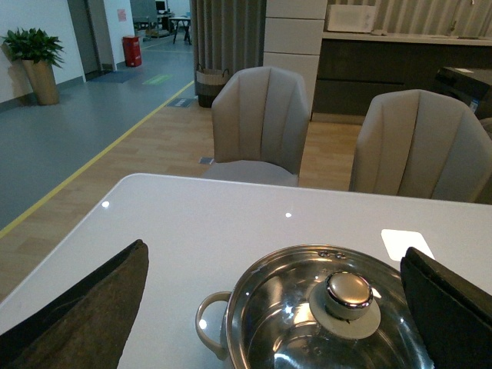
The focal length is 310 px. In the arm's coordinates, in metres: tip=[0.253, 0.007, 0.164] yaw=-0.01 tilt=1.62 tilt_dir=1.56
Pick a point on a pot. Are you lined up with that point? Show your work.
Pot: pixel (254, 308)
Where the gripper would land if it went straight down: below the picture
Error right in the picture ≈ 0.008 m
Error up in the picture ≈ 0.178 m
Picture right, in the arm's axes = (cos(yaw), sin(yaw)) = (cos(-0.01), sin(-0.01)) = (1.000, -0.010)
Picture up, in the arm's axes = (-sin(yaw), cos(yaw)) = (0.010, 1.000)
Move = error right × picture right + error up × picture up = 0.008 × (1.000, -0.010) + 0.178 × (0.010, 1.000) = (0.010, 0.178) m
New position = tip + move = (0.253, 0.007) + (0.010, 0.178) = (0.263, 0.185) m
Length of the move = √(0.010² + 0.178²) = 0.178 m
Lined up (within 0.02 m)? 0.178 ≥ 0.02, so no
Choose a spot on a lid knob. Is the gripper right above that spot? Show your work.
Lid knob: pixel (350, 294)
Where the gripper would land if it went straight down: below the picture
Error right in the picture ≈ 0.093 m
Error up in the picture ≈ 0.127 m
Picture right, in the arm's axes = (cos(yaw), sin(yaw)) = (cos(-0.01), sin(-0.01)) = (1.000, -0.010)
Picture up, in the arm's axes = (-sin(yaw), cos(yaw)) = (0.010, 1.000)
Move = error right × picture right + error up × picture up = 0.093 × (1.000, -0.010) + 0.127 × (0.010, 1.000) = (0.094, 0.126) m
New position = tip + move = (0.253, 0.007) + (0.094, 0.126) = (0.347, 0.133) m
Length of the move = √(0.094² + 0.126²) = 0.157 m
Lined up (within 0.02 m)? 0.157 ≥ 0.02, so no
